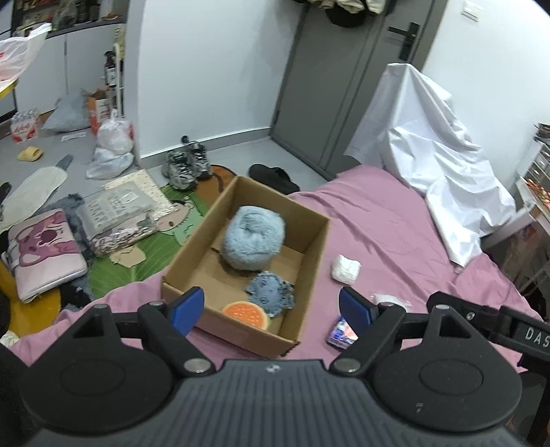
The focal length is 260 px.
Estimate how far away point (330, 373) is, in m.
0.058
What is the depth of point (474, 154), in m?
0.723
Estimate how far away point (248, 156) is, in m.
1.436
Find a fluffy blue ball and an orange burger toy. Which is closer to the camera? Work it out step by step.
Fluffy blue ball: at (253, 237), depth ≈ 32.4 cm
Orange burger toy: at (246, 313), depth ≈ 29.2 cm
Comparison: 29.2 < 32.4
Answer: orange burger toy
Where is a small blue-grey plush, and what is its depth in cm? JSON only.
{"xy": [272, 292], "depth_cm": 32.5}
